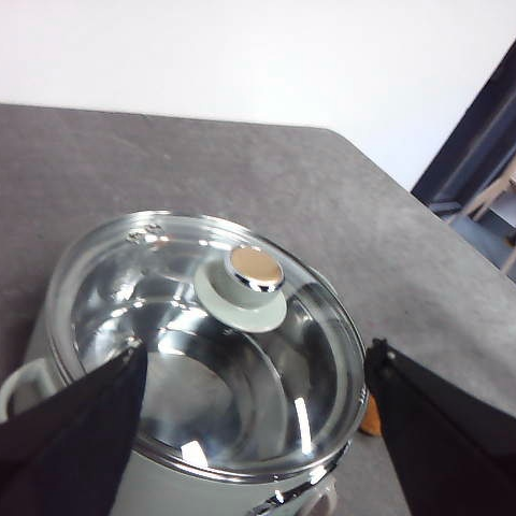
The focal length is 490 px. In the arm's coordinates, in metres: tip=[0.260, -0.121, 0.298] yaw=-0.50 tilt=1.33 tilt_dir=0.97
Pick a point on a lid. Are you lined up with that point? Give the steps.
Lid: pixel (256, 382)
Spot straight below the gripper: below the image
Offset right in the image ≈ 0.092 m
Offset up in the image ≈ 0.215 m
Image right, in the arm's axes = (cos(yaw), sin(yaw)) = (cos(-0.50), sin(-0.50)) = (0.878, -0.479)
Image up, in the arm's axes = (-sin(yaw), cos(yaw)) = (0.479, 0.878)
Move = offset right * image right + offset up * image up = 0.092 * (0.878, -0.479) + 0.215 * (0.479, 0.878) = (0.184, 0.145) m
Target = tip + move = (0.260, -0.121) + (0.184, 0.145) = (0.444, 0.024) m
Distance to move = sqrt(0.184^2 + 0.145^2) = 0.234 m
Lined up (within 0.02 m)? 0.234 >= 0.02, so no
